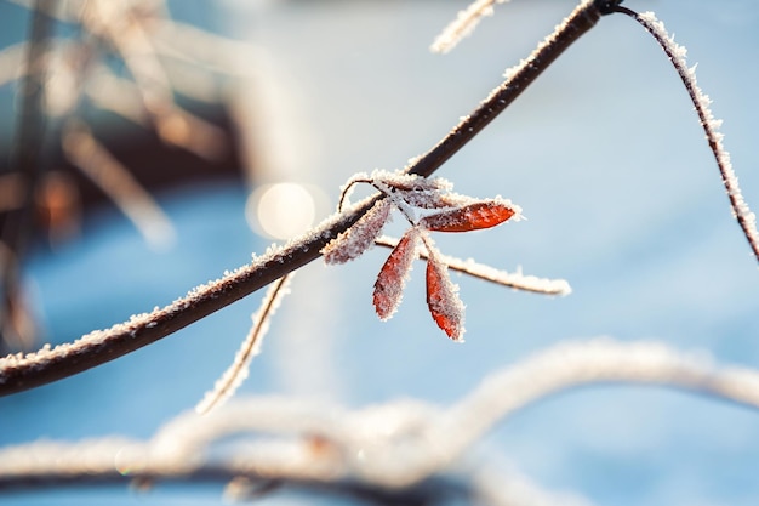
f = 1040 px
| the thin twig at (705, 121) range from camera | 19.0 centimetres |
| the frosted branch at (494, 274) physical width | 0.3 centimetres |
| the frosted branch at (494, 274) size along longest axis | 4.2 centimetres |
